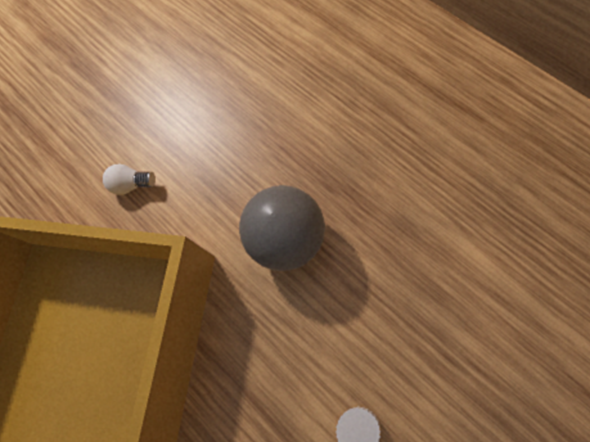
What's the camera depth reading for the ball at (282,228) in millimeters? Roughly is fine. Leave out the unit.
303
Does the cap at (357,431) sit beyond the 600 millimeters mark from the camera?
no
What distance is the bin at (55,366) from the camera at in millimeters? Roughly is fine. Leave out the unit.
359
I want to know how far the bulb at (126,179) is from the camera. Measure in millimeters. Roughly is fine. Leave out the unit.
375
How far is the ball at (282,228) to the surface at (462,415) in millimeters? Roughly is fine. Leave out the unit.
160
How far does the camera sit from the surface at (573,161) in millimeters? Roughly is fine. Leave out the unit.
337
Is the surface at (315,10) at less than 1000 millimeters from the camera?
yes
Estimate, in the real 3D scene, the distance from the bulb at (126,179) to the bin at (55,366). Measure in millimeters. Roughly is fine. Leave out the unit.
139
